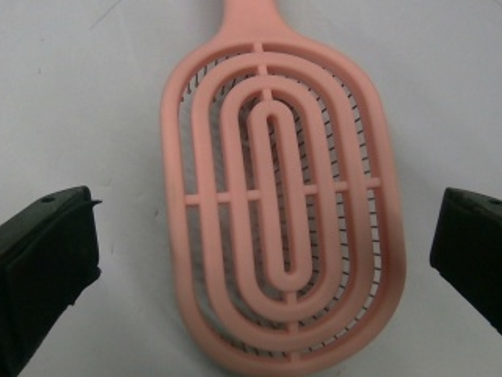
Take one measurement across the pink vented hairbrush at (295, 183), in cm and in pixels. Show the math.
Actual size ≈ 7.1 cm
Opposite edges: (166, 197), (394, 174)
Size in pixels = √((394 - 166)² + (197 - 174)²) = 229 px
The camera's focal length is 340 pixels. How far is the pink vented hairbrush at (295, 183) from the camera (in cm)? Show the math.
Depth = focal length × actual size / size in pixels = 340 × 7.1 / 229 = 10.5 cm
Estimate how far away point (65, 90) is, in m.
0.14
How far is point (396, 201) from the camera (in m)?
0.11
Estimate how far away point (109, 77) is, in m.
0.14
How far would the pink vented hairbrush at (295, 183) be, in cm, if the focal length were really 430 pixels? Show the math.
Depth = focal length × actual size / size in pixels = 430 × 7.1 / 229 = 13.3 cm
